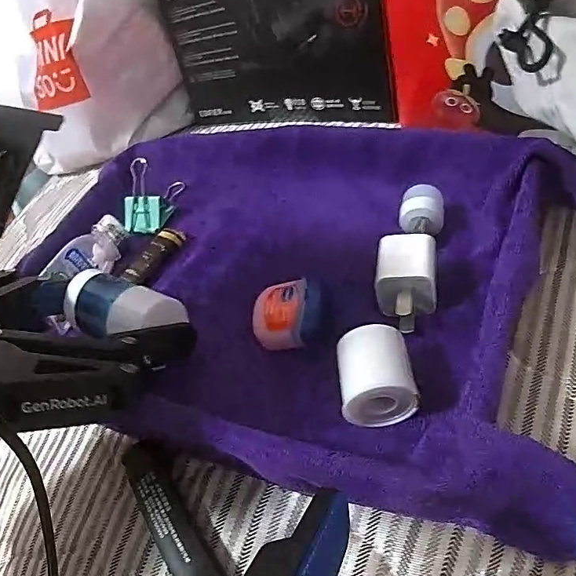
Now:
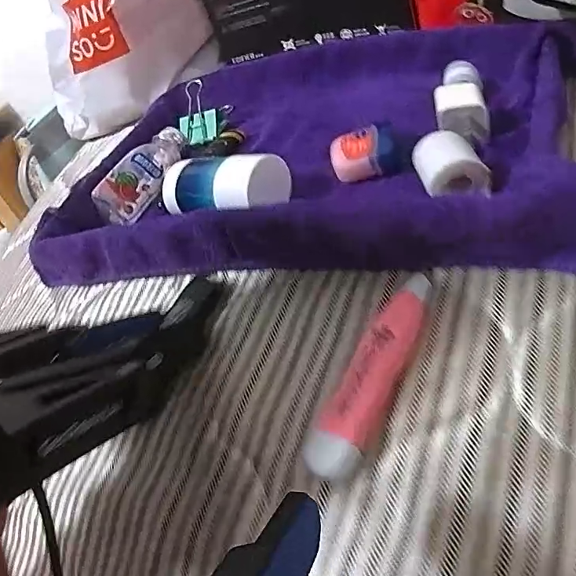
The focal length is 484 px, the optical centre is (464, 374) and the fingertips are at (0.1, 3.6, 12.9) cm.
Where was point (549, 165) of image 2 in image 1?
[483, 435]
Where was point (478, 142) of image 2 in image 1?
[421, 316]
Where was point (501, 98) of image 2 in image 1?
[464, 242]
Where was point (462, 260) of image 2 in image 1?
[373, 504]
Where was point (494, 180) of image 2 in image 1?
[423, 400]
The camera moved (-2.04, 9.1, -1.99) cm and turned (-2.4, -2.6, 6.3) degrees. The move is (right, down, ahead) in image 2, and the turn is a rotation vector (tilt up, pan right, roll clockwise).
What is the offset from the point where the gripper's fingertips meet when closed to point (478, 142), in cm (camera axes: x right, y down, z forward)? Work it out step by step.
Match in image 1: (421, 316)
Lens distortion: too large to triangulate
Depth by eye ≈ 23.9 cm
Right of the camera ≈ 0.7 cm
Down from the camera ≈ -12.5 cm
Offset = (right, down, depth) - fingertips = (0.7, -12.5, 23.9) - (0.1, 3.6, 12.9) = (0.6, -16.1, 11.0) cm
Would the fingertips close on that exact spot? no
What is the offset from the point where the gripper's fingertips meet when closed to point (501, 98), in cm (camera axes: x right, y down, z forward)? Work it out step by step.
Match in image 1: (464, 242)
Lens distortion: too large to triangulate
Depth by eye ≈ 26.7 cm
Right of the camera ≈ 2.3 cm
Down from the camera ≈ -17.3 cm
Offset = (right, down, depth) - fingertips = (2.3, -17.3, 26.7) - (0.1, 3.6, 12.9) = (2.2, -20.9, 13.8) cm
Would the fingertips close on that exact spot? no
